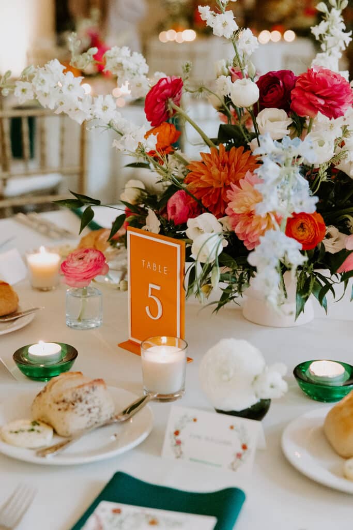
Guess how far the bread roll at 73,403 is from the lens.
104cm.
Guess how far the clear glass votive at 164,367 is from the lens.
113cm.
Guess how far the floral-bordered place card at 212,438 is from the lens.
101cm.
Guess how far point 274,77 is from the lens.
127cm.
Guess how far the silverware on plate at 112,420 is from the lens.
106cm.
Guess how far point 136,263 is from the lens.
131cm.
